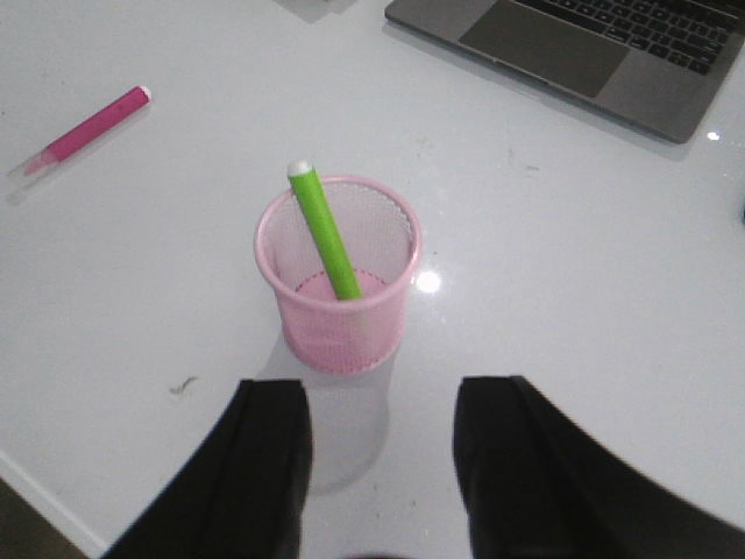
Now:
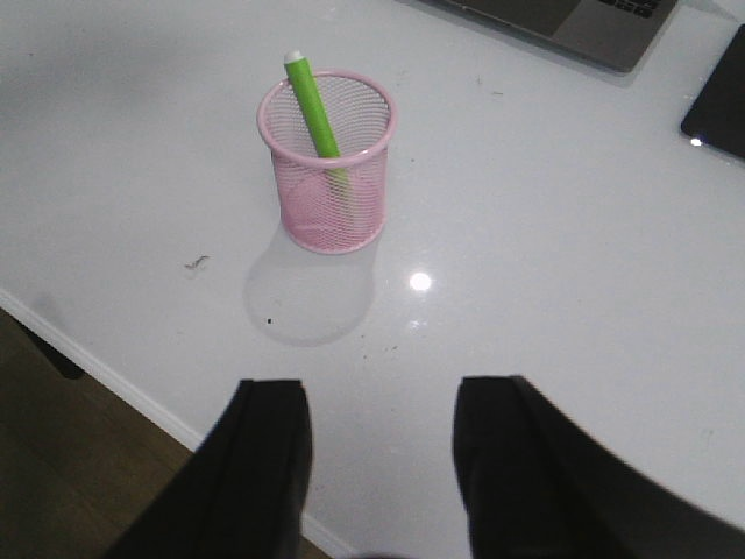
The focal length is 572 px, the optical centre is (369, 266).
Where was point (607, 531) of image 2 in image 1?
on the gripper
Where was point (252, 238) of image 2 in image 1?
[250, 351]
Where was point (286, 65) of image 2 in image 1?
[291, 178]
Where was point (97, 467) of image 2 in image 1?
hidden
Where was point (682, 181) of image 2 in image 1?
out of view
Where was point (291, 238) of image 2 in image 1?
[295, 353]
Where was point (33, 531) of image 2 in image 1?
out of view
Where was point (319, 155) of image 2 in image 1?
[328, 272]
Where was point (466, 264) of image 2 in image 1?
hidden
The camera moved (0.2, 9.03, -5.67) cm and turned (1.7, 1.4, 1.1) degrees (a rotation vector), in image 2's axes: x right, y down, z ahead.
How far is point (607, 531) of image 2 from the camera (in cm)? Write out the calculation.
In image 1: it moves with the camera, so can't triangulate
Depth ≈ 7.0 cm
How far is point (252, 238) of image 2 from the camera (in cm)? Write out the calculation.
In image 1: (250, 351)
Lens distortion: small
With the camera's turn undone = (250, 351) rotated by (-1.7, -1.4, -1.1) degrees = (237, 371)
Parallax in y = 371 - 238 = 133 px
Pixels from centre = 371 - 266 = 105 px
Depth = (focal length · move down - pixels from centre · move ahead) / parallax = (572 · 9.03 - 105 · (-5.67)) / 133 = (5165.16 - (-595.35)) / 133 = 5760.51 / 133 = 43.3 cm
